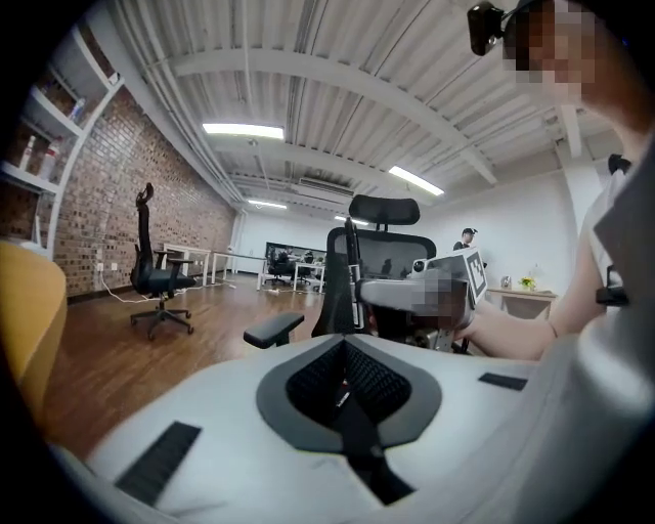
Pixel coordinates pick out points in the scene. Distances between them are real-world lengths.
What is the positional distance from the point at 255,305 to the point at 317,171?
124.90 inches

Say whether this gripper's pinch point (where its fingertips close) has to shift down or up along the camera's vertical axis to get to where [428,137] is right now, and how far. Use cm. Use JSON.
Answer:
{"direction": "up", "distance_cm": 192.6}

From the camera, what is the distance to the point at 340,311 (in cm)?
63.8

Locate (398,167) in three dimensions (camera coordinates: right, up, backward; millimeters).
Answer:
(929, 1371, -2094)

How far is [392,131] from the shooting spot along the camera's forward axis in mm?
1948

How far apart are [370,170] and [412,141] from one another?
3.529 feet

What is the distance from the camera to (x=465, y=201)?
105.67 inches

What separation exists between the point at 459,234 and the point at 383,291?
3.699m

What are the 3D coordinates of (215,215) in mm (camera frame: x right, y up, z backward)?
(-3320, 1121, -3486)

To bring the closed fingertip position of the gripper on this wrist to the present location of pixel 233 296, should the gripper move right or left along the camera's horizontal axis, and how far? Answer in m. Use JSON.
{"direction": "left", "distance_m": 1.835}

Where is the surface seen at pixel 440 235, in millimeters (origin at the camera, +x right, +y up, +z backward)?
(2413, 488, -3243)

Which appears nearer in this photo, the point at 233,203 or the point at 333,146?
the point at 333,146

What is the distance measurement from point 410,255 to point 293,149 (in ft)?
9.477

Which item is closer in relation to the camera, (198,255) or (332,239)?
(332,239)

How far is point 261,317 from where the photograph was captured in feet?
5.991

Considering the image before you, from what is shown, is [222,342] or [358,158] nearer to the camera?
[222,342]

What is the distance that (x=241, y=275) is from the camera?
4317 millimetres

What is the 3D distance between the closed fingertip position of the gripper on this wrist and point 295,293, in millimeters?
3627

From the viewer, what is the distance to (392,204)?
2.562 ft

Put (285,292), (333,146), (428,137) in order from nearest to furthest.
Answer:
1. (428,137)
2. (333,146)
3. (285,292)

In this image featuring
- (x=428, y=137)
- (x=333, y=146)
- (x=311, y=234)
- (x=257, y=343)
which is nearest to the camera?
(x=257, y=343)

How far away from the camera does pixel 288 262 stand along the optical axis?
433.3 cm

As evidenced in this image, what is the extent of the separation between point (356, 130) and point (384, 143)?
54.0cm

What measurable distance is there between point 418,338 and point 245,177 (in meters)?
4.651

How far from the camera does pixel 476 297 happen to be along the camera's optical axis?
14.6 centimetres

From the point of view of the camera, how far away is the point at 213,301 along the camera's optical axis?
6.317ft

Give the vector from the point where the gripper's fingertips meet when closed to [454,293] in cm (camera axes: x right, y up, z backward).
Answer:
(11.7, 1.4, -3.1)
